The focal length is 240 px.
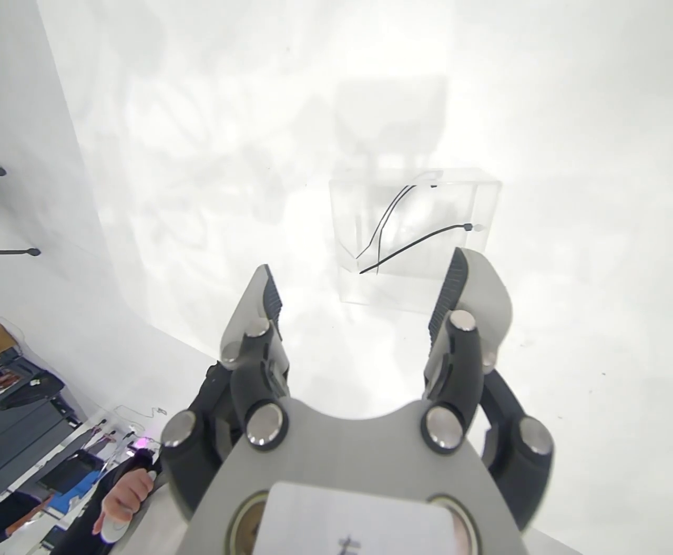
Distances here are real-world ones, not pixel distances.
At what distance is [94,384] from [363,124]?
419.6cm

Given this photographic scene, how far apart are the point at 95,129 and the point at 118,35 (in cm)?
8.8

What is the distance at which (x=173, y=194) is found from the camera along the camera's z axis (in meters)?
0.22

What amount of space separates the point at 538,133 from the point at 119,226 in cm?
39.7

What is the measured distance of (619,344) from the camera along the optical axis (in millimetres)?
179

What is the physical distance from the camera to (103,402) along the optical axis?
9.612 feet

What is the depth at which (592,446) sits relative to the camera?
0.773 ft

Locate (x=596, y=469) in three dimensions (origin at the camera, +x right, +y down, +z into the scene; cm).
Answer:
(25.7, 22.5, 25.0)

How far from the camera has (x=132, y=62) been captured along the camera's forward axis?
17.4 cm

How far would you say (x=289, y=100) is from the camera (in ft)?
0.52

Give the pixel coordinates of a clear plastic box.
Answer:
(472, 210)

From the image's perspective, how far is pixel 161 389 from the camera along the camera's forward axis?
225.9cm

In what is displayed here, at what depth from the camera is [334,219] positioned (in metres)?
0.19

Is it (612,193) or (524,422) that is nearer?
(524,422)

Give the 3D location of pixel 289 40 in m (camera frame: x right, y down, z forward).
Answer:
(-0.041, -0.134, 0.144)

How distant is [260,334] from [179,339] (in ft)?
1.28

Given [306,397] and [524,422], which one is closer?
[524,422]
